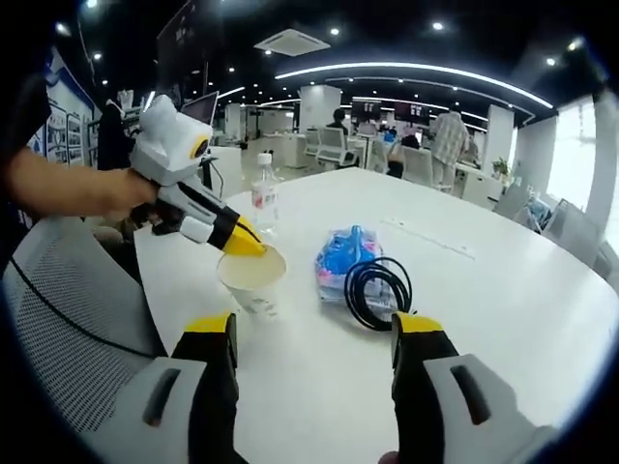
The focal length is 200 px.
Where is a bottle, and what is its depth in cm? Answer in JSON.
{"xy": [265, 184], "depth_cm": 41.6}
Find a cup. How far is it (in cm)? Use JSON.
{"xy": [250, 277], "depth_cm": 19.5}
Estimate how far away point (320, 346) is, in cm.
22.7
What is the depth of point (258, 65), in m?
3.957
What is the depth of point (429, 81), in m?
3.430
